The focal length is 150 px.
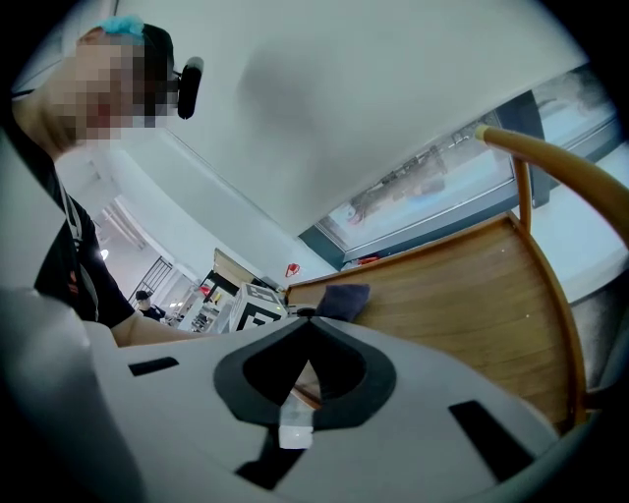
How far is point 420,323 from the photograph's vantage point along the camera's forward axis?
171 mm

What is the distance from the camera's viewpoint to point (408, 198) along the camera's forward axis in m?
0.702

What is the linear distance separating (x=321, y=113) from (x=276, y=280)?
591 millimetres

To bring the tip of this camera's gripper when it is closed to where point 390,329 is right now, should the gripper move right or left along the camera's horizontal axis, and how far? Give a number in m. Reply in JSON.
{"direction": "right", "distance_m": 0.132}

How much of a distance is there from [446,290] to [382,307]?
0.110 meters

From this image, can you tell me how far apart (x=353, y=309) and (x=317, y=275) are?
0.483 m

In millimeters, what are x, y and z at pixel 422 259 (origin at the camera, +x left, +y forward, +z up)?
(-203, 236, -24)

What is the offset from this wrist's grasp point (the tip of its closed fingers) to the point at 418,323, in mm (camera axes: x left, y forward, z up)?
(-160, 67, -58)

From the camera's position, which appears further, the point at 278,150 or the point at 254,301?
the point at 278,150

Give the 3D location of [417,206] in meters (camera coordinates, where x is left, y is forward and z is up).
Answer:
(-0.508, 0.615, 0.194)

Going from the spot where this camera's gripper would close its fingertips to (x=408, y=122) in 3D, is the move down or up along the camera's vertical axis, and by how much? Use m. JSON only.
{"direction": "up", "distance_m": 0.318}

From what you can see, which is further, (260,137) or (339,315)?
(260,137)

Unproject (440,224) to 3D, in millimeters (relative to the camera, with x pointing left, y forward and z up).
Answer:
(-494, 460, 86)

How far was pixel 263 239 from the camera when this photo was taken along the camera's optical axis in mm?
630

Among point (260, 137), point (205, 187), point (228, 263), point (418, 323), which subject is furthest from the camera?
point (228, 263)

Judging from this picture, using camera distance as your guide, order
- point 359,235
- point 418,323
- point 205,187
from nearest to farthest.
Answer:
1. point 418,323
2. point 205,187
3. point 359,235

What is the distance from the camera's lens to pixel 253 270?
59.9 centimetres

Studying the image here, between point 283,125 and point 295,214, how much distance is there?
1.032 feet

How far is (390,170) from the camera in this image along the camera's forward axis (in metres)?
0.319

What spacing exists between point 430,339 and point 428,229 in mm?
506

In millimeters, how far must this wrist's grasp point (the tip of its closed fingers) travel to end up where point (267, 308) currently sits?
104

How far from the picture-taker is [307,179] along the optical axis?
436mm

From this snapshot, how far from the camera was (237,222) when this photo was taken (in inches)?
22.83

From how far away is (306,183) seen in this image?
1.468 ft

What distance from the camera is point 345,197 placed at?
0.431 m

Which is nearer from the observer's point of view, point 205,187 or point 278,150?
point 278,150

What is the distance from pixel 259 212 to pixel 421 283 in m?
0.643
